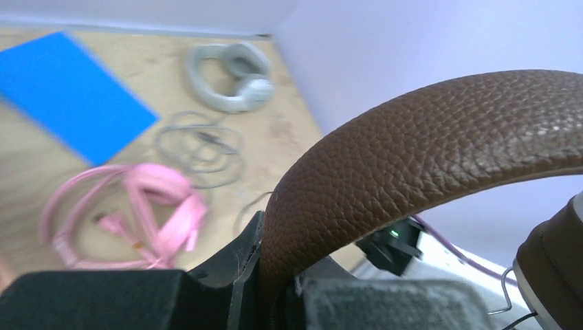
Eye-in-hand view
**Considering only the image's vertical axis, to reach the pink headband, which way does the dark ear cushion at pixel [549, 256] need to move?**
up

**To place the dark ear cushion at pixel [549, 256] at the pink headband, which direction across the image would it travel, left or right?**
left

**Is the grey headset too wide to fit in a gripper that opens to 90 millimetres?**
Yep.

**Considering the location of the grey headset at pixel [245, 62], what displacement along the camera's left/right, up/down and forward/back would the dark ear cushion at pixel [549, 256] need to reach it? I need it in millimeters. Roughly is fine. Use signs: + is right and down and forward.**
(-250, -306, +588)

